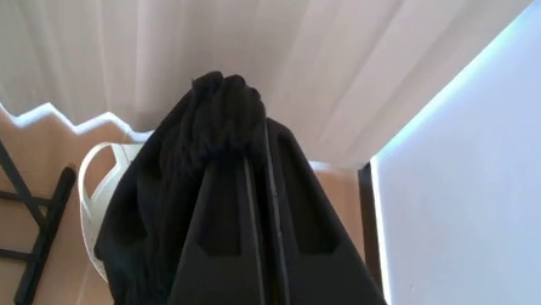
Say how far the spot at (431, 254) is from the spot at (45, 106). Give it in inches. approx. 49 inches
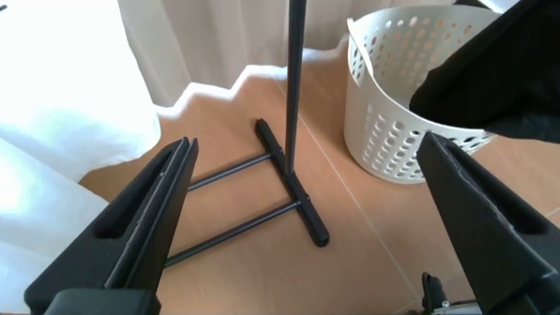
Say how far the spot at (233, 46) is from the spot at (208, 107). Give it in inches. approx. 8 inches
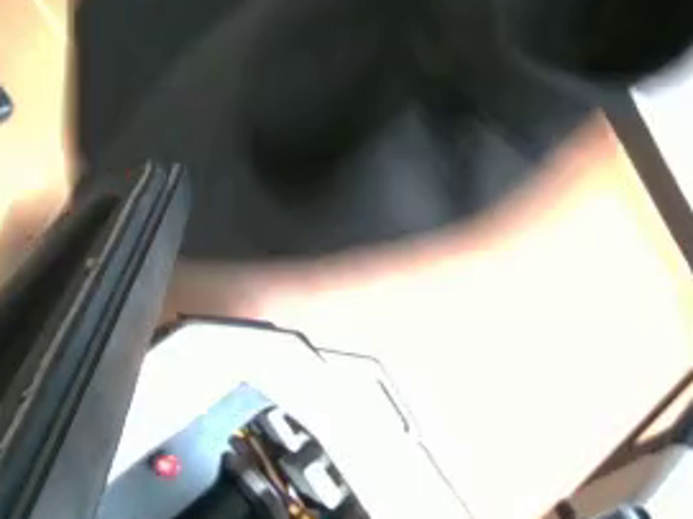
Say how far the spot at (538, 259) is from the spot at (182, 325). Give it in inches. approx. 33 inches
